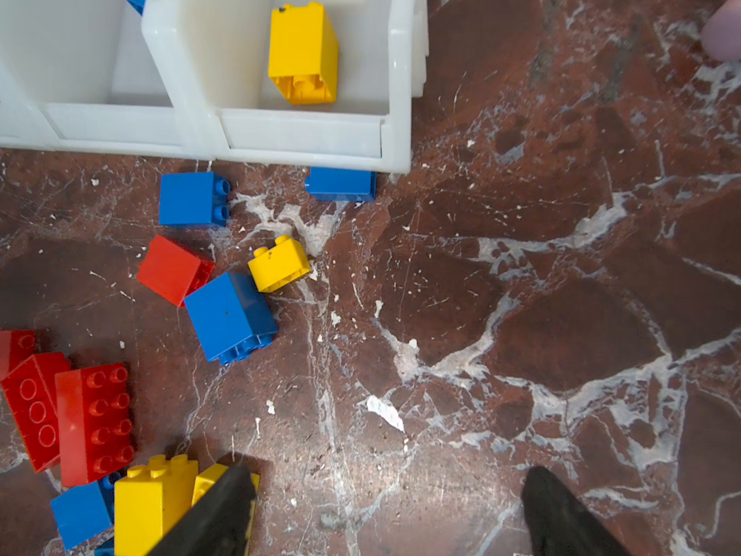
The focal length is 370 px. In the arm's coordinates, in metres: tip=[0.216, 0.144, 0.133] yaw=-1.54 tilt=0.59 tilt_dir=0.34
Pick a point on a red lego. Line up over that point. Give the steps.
Red lego: pixel (97, 450)
Where the gripper would land: (422, 383)
Gap right in the picture ≈ -0.198 m
Gap up in the picture ≈ -0.040 m
Picture right, in the arm's axes = (cos(yaw), sin(yaw)) = (cos(-1.54), sin(-1.54)) = (0.031, -1.000)
Picture up, in the arm's axes = (-sin(yaw), cos(yaw)) = (1.000, 0.031)
Move = gap right × picture right + gap up × picture up = -0.198 × (0.031, -1.000) + (-0.040) × (1.000, 0.031) = (-0.046, 0.197) m
Target = tip + move = (0.216, 0.144) + (-0.046, 0.197) = (0.170, 0.341) m
Length of the move = √((-0.046)² + 0.197²) = 0.202 m
Lined up already (within 0.02 m)? 0.202 ≥ 0.02, so no
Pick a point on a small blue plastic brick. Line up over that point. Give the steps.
Small blue plastic brick: pixel (235, 326)
Where the gripper would land: (422, 383)
Gap right in the picture ≈ -0.103 m
Gap up in the picture ≈ 0.032 m
Picture right, in the arm's axes = (cos(yaw), sin(yaw)) = (cos(-1.54), sin(-1.54)) = (0.031, -1.000)
Picture up, in the arm's axes = (-sin(yaw), cos(yaw)) = (1.000, 0.031)
Move = gap right × picture right + gap up × picture up = -0.103 × (0.031, -1.000) + 0.032 × (1.000, 0.031) = (0.029, 0.104) m
Target = tip + move = (0.216, 0.144) + (0.029, 0.104) = (0.245, 0.248) m
Length of the move = √(0.029² + 0.104²) = 0.108 m
Lined up already (within 0.02 m)? 0.108 ≥ 0.02, so no
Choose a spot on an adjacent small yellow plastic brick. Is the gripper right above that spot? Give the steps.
Adjacent small yellow plastic brick: pixel (304, 41)
Where the gripper would land: (422, 383)
Gap right in the picture ≈ -0.062 m
Gap up in the picture ≈ 0.183 m
Picture right, in the arm's axes = (cos(yaw), sin(yaw)) = (cos(-1.54), sin(-1.54)) = (0.031, -1.000)
Picture up, in the arm's axes = (-sin(yaw), cos(yaw)) = (1.000, 0.031)
Move = gap right × picture right + gap up × picture up = -0.062 × (0.031, -1.000) + 0.183 × (1.000, 0.031) = (0.181, 0.068) m
Target = tip + move = (0.216, 0.144) + (0.181, 0.068) = (0.397, 0.212) m
Length of the move = √(0.181² + 0.068²) = 0.193 m
Lined up (within 0.02 m)? 0.193 ≥ 0.02, so no
